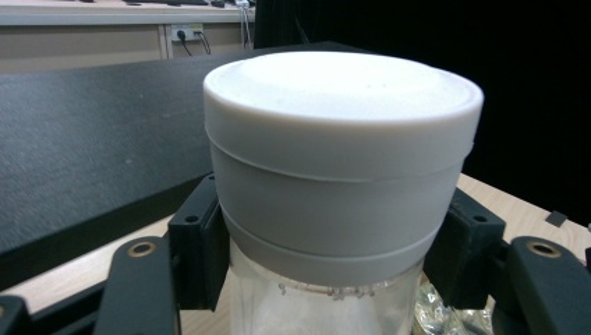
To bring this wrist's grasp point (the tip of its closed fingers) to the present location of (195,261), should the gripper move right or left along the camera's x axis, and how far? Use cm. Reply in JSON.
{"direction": "left", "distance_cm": 3.3}

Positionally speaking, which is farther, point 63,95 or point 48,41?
point 48,41

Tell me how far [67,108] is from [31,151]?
55 mm

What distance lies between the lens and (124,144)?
0.15 m

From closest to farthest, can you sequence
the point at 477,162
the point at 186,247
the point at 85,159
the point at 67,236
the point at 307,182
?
the point at 307,182, the point at 186,247, the point at 67,236, the point at 85,159, the point at 477,162

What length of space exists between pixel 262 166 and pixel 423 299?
21.5 centimetres

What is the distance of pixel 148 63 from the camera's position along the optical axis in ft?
0.92

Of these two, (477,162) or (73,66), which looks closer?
(477,162)

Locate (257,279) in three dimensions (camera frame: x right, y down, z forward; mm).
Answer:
(-9, 25, 68)

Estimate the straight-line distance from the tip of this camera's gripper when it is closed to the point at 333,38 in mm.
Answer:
1388

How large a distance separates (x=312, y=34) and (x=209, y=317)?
4.610ft

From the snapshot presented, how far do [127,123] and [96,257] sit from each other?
26.0 cm

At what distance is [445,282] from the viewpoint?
77 millimetres

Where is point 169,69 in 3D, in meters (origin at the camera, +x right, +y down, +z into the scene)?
(-0.113, -0.088, 0.269)

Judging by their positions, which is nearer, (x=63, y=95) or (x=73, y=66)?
(x=63, y=95)

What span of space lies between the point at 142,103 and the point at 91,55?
1.46m

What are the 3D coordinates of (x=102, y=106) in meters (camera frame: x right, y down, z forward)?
(-0.121, -0.038, 0.188)

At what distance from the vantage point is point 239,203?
6.1cm

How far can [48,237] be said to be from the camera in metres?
0.10

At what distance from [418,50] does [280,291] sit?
1.18m

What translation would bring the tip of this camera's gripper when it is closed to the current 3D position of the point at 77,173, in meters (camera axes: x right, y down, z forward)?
(-0.102, -0.005, 0.013)

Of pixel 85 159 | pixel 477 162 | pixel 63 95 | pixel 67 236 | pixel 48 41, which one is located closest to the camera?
pixel 67 236

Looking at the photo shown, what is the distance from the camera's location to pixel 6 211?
0.10 meters

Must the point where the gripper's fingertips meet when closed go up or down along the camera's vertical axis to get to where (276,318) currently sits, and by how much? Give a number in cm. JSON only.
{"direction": "down", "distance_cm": 2.7}

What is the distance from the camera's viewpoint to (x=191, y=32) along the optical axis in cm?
157.9

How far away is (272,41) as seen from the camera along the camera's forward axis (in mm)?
1517

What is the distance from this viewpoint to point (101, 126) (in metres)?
0.17
